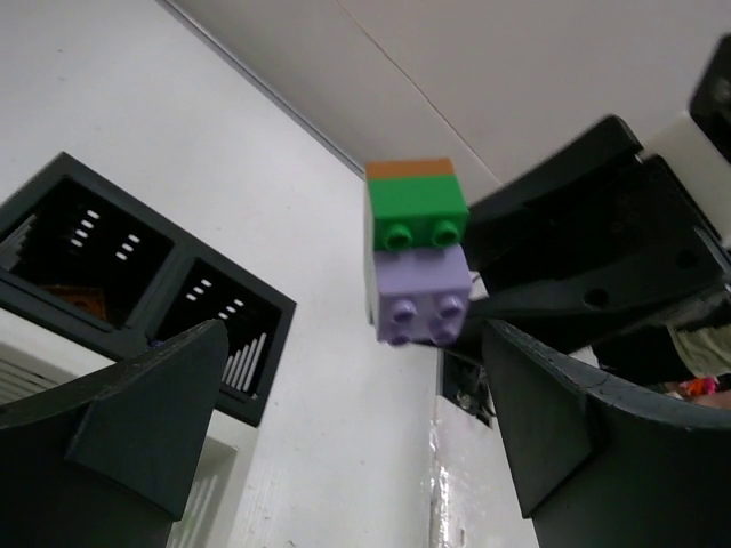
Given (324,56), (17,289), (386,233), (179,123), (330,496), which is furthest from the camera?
(324,56)

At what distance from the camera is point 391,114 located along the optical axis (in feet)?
2.536

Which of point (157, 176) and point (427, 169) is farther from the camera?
point (157, 176)

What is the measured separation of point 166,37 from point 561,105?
0.602 m

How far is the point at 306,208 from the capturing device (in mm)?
633

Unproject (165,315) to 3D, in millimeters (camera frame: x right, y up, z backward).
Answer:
(-127, -22, -277)

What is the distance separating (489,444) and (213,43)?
28.73 inches

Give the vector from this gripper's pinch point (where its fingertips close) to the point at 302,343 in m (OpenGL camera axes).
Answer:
(-0.071, -0.056, -0.365)

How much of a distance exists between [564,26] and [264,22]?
17.80 inches

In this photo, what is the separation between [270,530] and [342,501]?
87 mm

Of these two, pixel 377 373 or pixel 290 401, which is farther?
pixel 377 373

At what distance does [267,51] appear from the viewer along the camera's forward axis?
0.719m

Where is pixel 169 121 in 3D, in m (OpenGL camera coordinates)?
(-0.236, 0.188, -0.526)

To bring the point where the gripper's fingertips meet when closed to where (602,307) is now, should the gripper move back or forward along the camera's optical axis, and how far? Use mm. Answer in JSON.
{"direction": "forward", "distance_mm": 23}

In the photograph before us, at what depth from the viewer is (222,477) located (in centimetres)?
26.5

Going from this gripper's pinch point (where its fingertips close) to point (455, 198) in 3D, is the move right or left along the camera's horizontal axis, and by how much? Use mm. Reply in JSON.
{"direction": "right", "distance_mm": 35}

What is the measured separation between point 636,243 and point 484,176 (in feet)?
2.230

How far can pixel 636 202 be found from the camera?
0.622ft

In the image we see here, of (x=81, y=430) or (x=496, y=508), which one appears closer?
(x=81, y=430)

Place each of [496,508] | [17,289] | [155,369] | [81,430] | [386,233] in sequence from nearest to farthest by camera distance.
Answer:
[81,430]
[155,369]
[386,233]
[17,289]
[496,508]

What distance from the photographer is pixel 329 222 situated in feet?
2.148

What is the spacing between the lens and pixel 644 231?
0.611 ft

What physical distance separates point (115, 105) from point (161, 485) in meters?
0.501

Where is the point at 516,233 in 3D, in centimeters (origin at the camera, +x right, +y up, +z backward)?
(7.2, 2.3, -21.7)

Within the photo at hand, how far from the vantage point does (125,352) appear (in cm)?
25.1

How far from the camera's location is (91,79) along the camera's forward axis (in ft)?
1.558

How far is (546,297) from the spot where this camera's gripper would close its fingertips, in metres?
0.083
